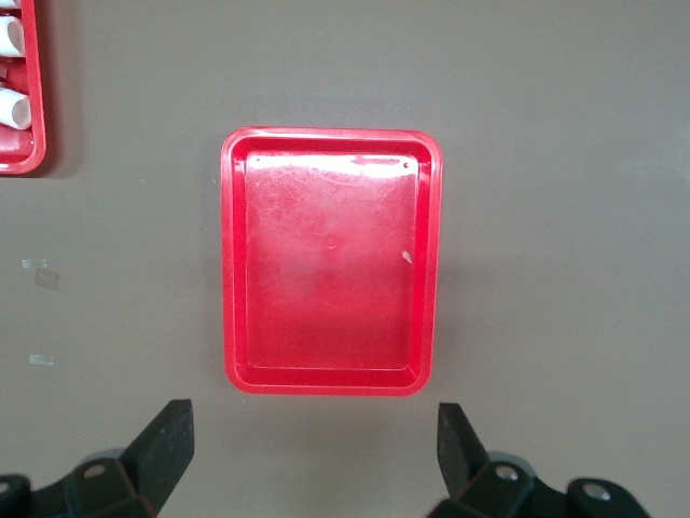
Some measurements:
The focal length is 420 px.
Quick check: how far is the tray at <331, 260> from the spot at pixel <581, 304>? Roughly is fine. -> 13 in.
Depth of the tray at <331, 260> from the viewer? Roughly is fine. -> 21 in.
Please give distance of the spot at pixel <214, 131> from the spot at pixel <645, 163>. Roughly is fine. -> 22 in.
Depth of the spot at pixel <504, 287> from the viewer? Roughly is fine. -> 22 in.
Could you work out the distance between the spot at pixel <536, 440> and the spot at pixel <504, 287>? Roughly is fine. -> 9 in.
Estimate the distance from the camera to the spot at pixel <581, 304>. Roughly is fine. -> 22 in.
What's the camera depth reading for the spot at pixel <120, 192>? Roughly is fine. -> 21 in.
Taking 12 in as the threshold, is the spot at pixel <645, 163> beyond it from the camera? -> Yep.
